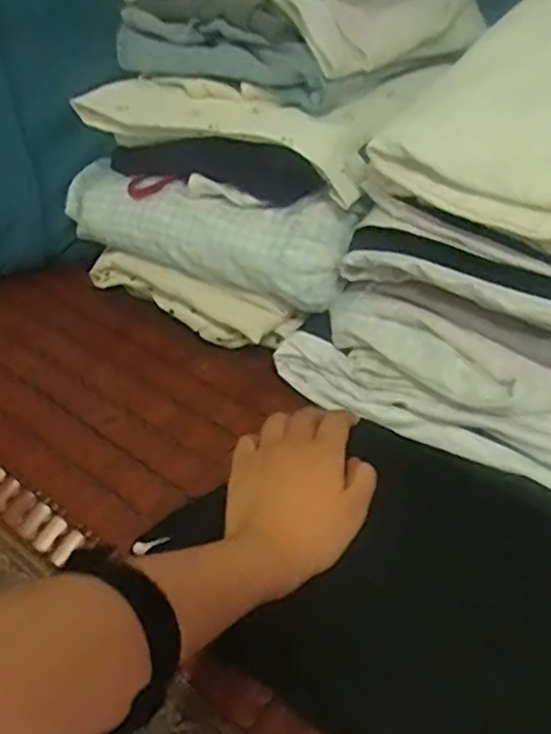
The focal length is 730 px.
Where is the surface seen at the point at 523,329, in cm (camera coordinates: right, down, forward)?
(15.5, -2.3, 47.1)

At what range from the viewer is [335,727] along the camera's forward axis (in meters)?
0.42

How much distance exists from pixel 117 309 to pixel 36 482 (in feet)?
0.64

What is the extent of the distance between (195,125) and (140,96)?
0.09m

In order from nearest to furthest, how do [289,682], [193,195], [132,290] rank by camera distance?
1. [289,682]
2. [193,195]
3. [132,290]

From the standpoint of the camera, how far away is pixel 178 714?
0.40m

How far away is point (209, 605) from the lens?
36.6 cm

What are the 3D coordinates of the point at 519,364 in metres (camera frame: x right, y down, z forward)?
(0.154, -0.001, 0.477)

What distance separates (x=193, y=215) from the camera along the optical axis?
570mm

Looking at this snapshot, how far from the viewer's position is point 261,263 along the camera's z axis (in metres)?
0.56

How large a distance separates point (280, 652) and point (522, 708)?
0.14 m

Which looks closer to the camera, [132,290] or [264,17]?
[264,17]

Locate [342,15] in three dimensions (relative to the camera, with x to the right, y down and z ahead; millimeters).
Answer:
(47, -251, 536)

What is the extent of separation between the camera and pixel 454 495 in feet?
1.51

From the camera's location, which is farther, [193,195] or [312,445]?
[193,195]

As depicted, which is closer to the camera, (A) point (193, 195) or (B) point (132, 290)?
(A) point (193, 195)

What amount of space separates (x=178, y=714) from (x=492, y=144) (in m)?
0.38

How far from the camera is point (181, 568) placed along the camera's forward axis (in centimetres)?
36.2

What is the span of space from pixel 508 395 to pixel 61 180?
46.8 cm

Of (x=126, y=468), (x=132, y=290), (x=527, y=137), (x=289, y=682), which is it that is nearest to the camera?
(x=289, y=682)

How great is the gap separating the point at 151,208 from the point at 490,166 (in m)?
0.27

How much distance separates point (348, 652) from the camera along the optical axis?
0.42 m

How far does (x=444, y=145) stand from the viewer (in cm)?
46.7
